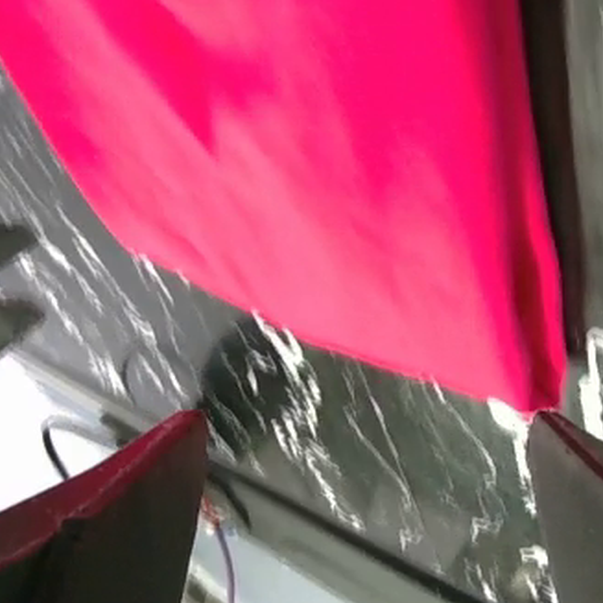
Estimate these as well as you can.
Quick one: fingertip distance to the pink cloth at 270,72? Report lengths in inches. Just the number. 3.7
